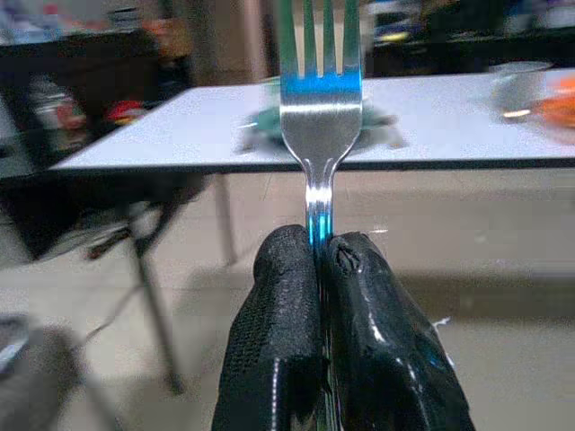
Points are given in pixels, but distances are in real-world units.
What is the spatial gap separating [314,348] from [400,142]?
1.970ft

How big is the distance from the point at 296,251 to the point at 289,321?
24 mm

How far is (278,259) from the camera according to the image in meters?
0.081

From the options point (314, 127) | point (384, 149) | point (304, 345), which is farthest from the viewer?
point (384, 149)

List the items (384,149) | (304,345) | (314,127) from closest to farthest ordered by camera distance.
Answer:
(304,345) < (314,127) < (384,149)

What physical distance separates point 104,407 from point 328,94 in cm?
92.7

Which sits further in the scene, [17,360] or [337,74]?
[17,360]

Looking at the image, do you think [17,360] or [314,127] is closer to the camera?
[314,127]

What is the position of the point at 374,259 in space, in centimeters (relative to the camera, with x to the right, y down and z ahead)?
(1.8, 0.9, 7.7)

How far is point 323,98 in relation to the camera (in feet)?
0.378

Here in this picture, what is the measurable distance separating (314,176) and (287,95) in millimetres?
28

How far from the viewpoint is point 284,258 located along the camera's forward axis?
8.1 centimetres

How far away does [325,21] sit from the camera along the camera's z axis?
0.117 m

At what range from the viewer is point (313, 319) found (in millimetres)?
65

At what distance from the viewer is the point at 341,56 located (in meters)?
0.116

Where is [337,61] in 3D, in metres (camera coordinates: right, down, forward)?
(0.015, -0.050, 0.116)

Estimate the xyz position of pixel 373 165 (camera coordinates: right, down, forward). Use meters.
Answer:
(0.125, -0.078, 0.548)

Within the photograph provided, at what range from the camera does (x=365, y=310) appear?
0.206 feet

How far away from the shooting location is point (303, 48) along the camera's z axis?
11.7cm

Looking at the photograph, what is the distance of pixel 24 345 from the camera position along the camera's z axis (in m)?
0.667

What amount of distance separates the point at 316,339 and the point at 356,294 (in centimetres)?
1.1

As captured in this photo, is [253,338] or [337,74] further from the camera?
[337,74]

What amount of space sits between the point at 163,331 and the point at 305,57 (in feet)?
2.876
